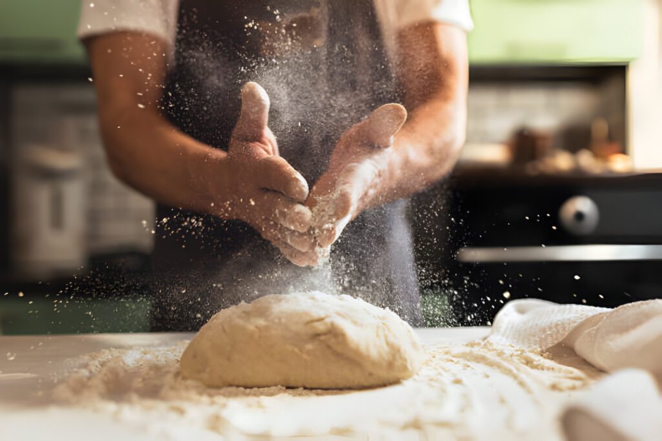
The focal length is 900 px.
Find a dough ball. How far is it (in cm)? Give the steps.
Position in the image: (304, 345)
Endpoints: (187, 347), (419, 343)
Size in pixels = √((419 - 187)² + (347 - 343)²) = 232 px
Physical size ≈ 23.5 cm
Distance = focal length · physical size / size in pixels = 900 · 23.5 / 232 = 91.2 cm
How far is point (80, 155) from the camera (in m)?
1.30
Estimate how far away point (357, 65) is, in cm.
118.7
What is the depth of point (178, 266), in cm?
118.1
